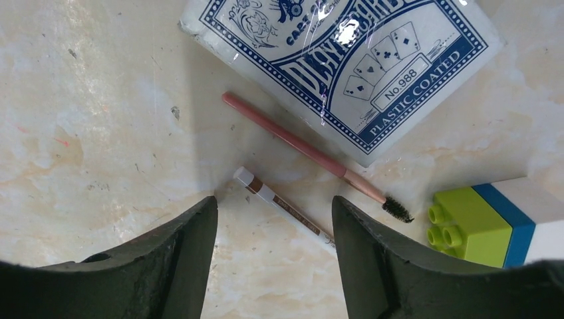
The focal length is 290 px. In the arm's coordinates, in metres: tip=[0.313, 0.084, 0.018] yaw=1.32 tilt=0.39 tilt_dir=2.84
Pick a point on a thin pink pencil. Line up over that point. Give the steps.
Thin pink pencil: pixel (330, 164)
Spot straight below the gripper: (274, 199)
Gap right in the image ≈ 0.026 m
Gap up in the image ≈ 0.022 m
Image right, in the arm's axes = (cos(yaw), sin(yaw)) = (cos(1.32), sin(1.32)) = (0.248, 0.969)
Image up, in the arm's axes = (-sin(yaw), cos(yaw)) = (-0.969, 0.248)
Move = gap right * image right + gap up * image up = 0.026 * (0.248, 0.969) + 0.022 * (-0.969, 0.248) = (-0.015, 0.031) m
Goal = tip + move = (0.313, 0.084) + (-0.015, 0.031) = (0.298, 0.115) m
Distance to move = sqrt((-0.015)^2 + 0.031^2) = 0.034 m
Lined up to begin with (within 0.02 m)? 0.034 >= 0.02, so no
